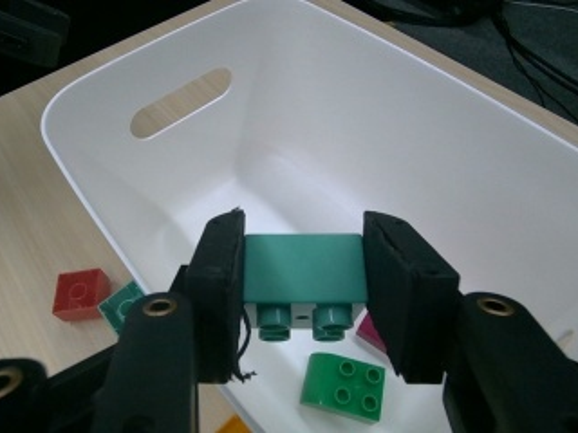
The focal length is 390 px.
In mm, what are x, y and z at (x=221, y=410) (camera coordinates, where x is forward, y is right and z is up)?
(254, -44, -127)

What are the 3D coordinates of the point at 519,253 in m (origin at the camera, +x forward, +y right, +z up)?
(0.228, 0.130, -0.021)

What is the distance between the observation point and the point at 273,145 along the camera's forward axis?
0.35 metres

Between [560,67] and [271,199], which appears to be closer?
[271,199]

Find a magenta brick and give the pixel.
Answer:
(371, 332)

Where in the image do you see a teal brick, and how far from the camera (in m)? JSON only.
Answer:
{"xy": [300, 269], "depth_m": 0.097}

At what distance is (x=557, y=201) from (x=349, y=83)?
139mm

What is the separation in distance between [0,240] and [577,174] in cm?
40.5

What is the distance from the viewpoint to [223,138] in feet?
1.04

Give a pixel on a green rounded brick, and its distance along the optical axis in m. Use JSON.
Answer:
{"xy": [344, 386], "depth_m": 0.242}

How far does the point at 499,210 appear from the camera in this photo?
228 millimetres

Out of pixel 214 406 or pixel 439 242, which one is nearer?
pixel 214 406

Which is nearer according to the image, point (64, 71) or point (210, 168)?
point (210, 168)

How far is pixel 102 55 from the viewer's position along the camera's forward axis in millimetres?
465

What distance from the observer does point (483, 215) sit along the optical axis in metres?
0.24

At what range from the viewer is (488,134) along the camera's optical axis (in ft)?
0.69

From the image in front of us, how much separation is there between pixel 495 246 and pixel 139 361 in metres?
0.24

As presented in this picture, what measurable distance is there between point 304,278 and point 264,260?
0.035ft

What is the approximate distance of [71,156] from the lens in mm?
213

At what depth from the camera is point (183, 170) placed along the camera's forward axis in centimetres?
30.8
